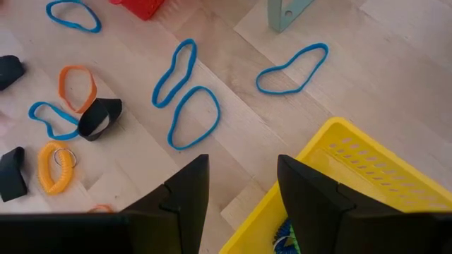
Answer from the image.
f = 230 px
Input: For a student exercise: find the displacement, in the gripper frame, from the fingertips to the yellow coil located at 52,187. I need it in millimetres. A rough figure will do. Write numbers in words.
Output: Left: one hundred ninety-eight millimetres / down: ninety-four millimetres / forward: one hundred eleven millimetres.
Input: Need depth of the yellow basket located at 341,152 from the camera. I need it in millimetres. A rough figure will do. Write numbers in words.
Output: One hundred eighty-eight millimetres.
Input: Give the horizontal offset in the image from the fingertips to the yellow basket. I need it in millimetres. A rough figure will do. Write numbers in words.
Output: Right: eighty-five millimetres.
